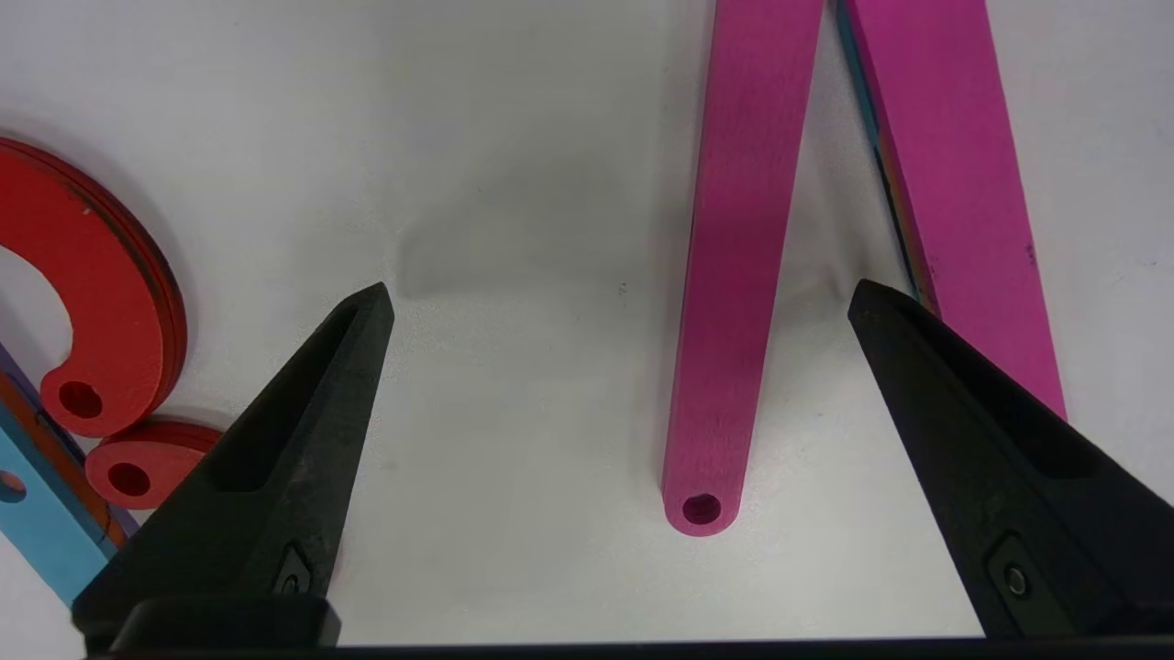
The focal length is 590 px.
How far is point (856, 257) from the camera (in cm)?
12.3
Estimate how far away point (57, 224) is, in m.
0.119
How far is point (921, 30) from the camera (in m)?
0.102
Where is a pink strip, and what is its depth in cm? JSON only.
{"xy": [764, 28], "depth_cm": 10.4}
